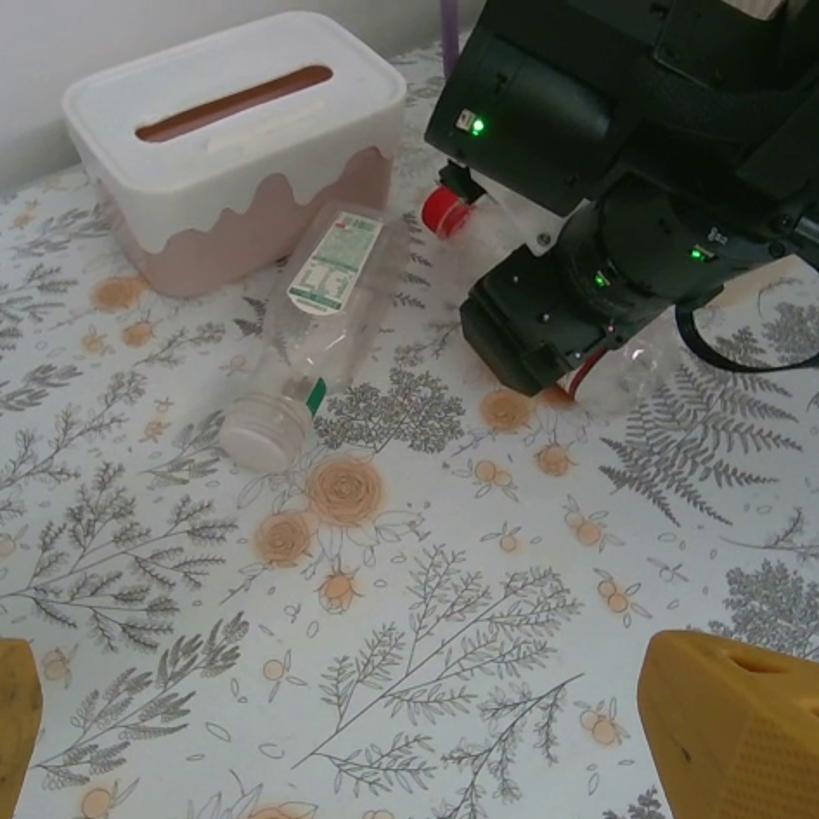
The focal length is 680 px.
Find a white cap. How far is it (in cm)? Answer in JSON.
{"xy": [265, 428], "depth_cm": 33.7}
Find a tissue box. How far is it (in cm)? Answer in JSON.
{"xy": [215, 142], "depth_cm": 38.2}
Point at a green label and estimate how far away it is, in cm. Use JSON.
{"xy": [322, 286], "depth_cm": 36.2}
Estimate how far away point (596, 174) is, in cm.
22.4
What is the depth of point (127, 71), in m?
0.415
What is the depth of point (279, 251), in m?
0.437
